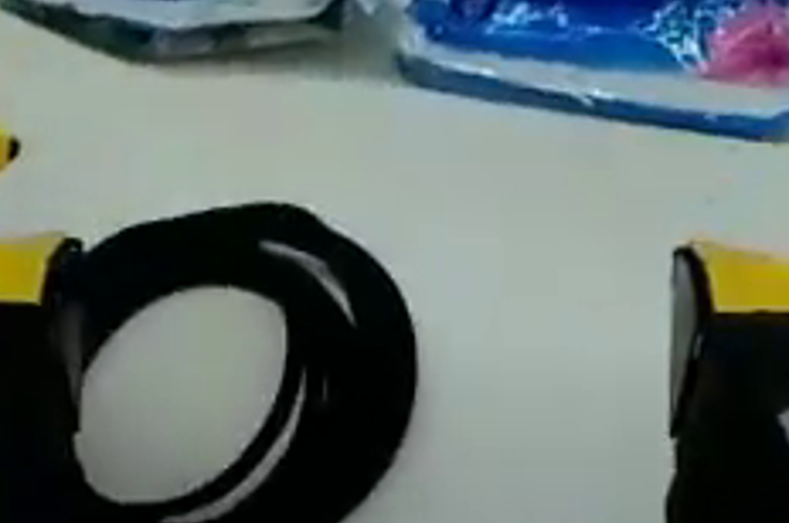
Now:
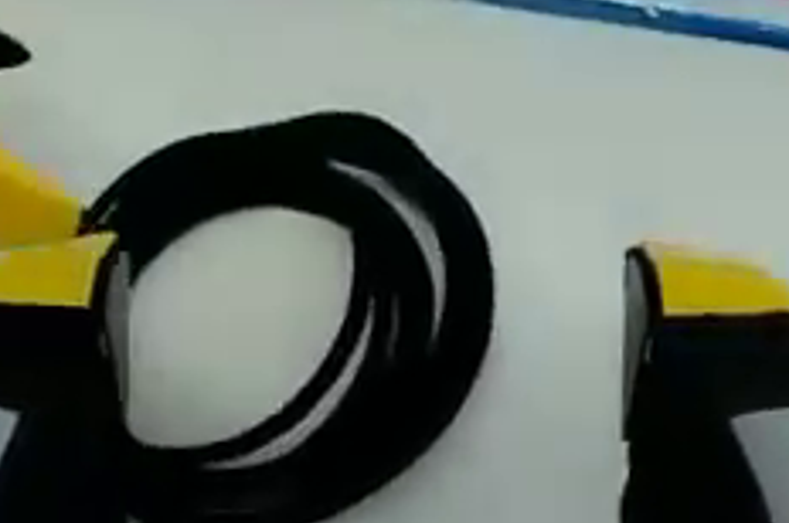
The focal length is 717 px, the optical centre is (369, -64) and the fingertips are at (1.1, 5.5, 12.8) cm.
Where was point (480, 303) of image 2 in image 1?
[404, 374]
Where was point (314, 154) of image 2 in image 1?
[253, 237]
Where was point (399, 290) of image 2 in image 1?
[329, 363]
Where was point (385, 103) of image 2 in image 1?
[318, 193]
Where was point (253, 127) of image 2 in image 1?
[200, 212]
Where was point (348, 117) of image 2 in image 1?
[284, 207]
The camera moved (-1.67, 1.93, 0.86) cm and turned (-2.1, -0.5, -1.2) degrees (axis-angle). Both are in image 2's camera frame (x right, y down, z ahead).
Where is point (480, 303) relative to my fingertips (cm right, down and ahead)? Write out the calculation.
Match in image 1: (404, 374)
Lens distortion: too large to triangulate
Depth ≈ 13.2 cm
Right of the camera ≈ 2.3 cm
Down from the camera ≈ 7.5 cm
From the fingertips = (right, down, depth) - fingertips = (2.3, 7.5, 13.2) - (1.1, 5.5, 12.8) = (1.2, 2.0, 0.4) cm
Between the fingers? no
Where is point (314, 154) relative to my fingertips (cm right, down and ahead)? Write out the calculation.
Match in image 1: (253, 237)
Lens distortion: too large to triangulate
Depth ≈ 17.1 cm
Right of the camera ≈ -1.4 cm
Down from the camera ≈ 5.4 cm
From the fingertips = (right, down, depth) - fingertips = (-1.4, 5.4, 17.1) - (1.1, 5.5, 12.8) = (-2.5, -0.1, 4.3) cm
Between the fingers? no
